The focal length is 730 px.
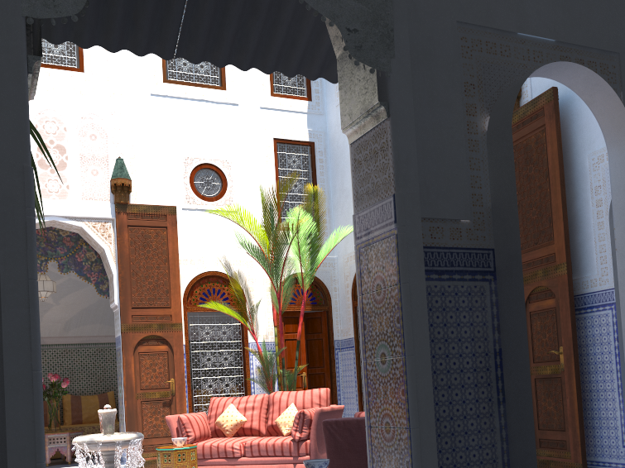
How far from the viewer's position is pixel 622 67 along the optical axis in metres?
3.33

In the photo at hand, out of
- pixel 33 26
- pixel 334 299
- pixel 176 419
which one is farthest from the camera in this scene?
pixel 334 299

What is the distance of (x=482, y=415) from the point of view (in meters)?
2.65

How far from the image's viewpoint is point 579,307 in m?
4.63

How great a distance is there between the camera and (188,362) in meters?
6.89

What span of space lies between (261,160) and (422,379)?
565cm

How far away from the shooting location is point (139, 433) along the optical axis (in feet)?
13.6

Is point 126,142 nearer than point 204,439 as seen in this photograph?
No

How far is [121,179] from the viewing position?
6.90m

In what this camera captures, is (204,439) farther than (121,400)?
No

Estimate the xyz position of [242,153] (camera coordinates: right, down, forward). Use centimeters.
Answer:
(-71, -80, 762)

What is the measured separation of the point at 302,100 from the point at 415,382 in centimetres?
612

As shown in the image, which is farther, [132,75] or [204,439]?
[132,75]

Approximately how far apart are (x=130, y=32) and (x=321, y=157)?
4.95m

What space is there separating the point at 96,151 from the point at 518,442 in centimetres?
539

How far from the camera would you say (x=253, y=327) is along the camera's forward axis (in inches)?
260

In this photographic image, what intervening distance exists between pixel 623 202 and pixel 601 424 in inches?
74.5

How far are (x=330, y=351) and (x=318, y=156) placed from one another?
82.4 inches

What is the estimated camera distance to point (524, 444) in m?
2.60

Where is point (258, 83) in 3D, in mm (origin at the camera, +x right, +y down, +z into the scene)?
(-557, -1536, 7871)

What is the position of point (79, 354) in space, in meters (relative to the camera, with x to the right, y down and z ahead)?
(-2.83, 1.45, 8.68)

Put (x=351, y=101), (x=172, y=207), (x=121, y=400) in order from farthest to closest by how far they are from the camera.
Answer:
(x=172, y=207), (x=121, y=400), (x=351, y=101)

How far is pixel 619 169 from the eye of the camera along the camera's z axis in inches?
123
